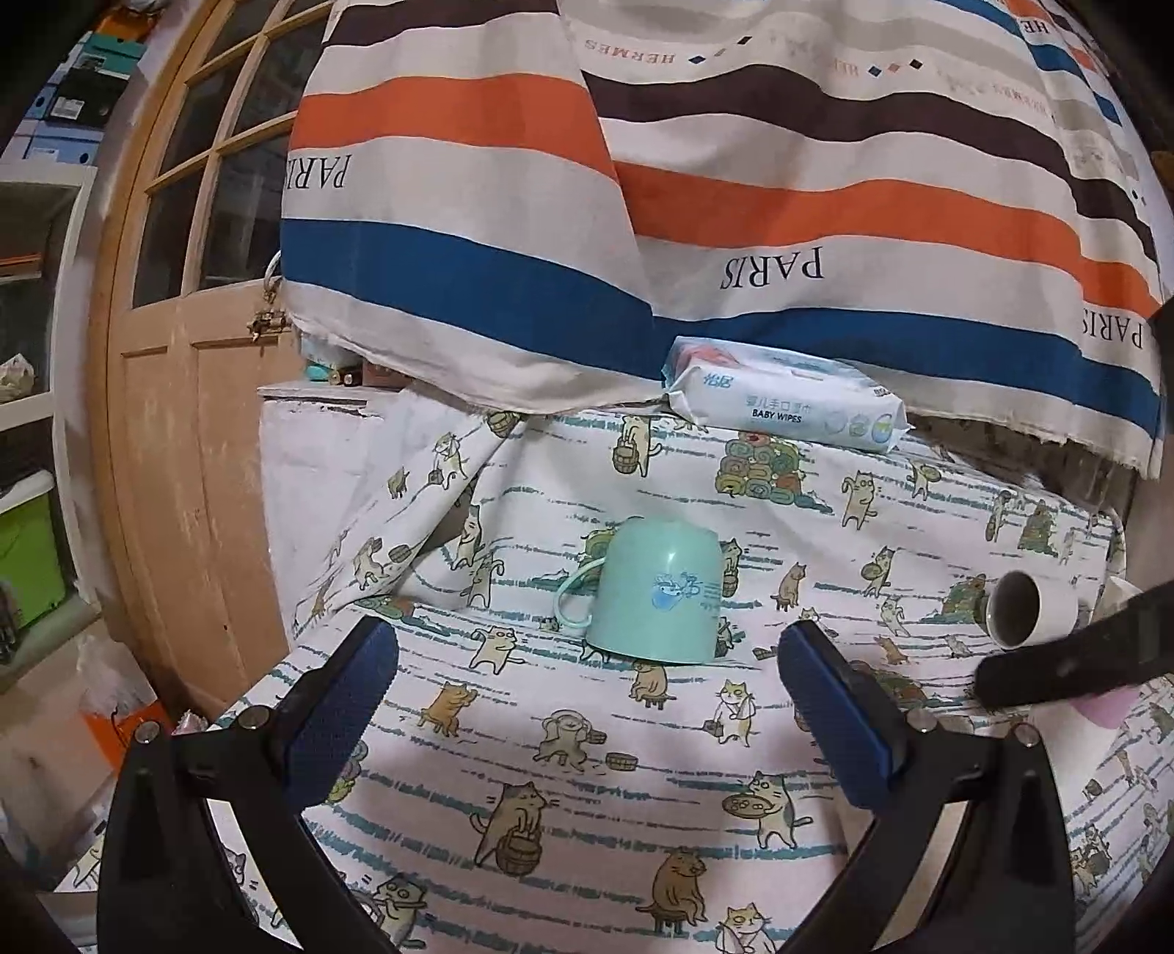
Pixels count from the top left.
<question>How broad is the mint green mug? (Unit: cm)</question>
<answer>I'd estimate 10.7 cm.</answer>
<question>What depth does the camera see the striped cloth near (527, 194) at? (Unit: cm)</question>
<answer>25.8 cm.</answer>
<question>Which of the mint green mug or the cat-print cloth near (544, 793) is the shorter distance from the camera?</question>
<answer>The cat-print cloth is closer to the camera.</answer>
